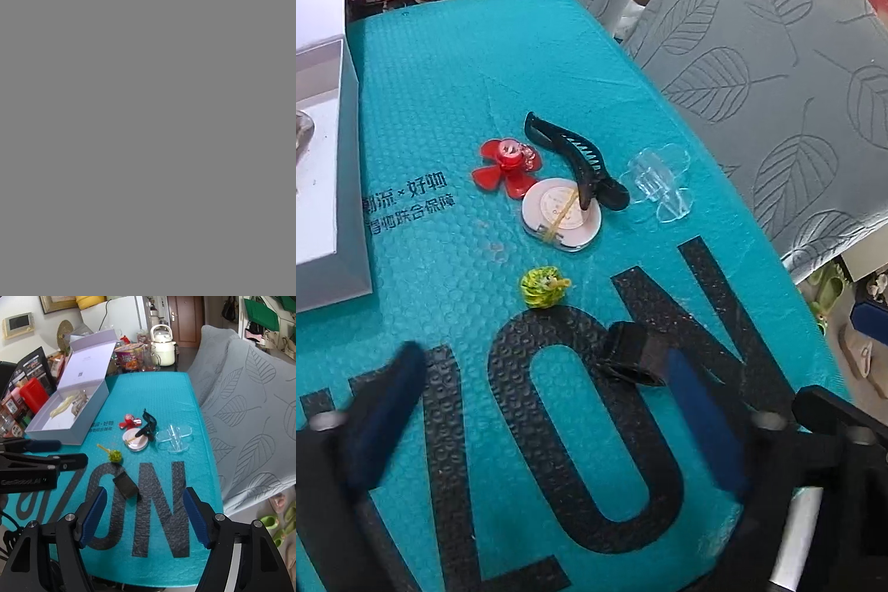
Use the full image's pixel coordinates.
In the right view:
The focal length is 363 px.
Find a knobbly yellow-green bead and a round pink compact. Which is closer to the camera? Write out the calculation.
Knobbly yellow-green bead: pixel (544, 285), depth: about 20.6 cm
Round pink compact: pixel (562, 213), depth: about 24.0 cm
Depths: 20.6 < 24.0
Closer: knobbly yellow-green bead
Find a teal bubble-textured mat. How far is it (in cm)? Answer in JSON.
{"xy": [451, 85], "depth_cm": 29.9}
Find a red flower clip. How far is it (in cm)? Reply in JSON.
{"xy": [508, 165], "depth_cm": 24.8}
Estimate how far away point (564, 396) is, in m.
0.203
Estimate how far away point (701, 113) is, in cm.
38.9
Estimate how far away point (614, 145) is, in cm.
28.9
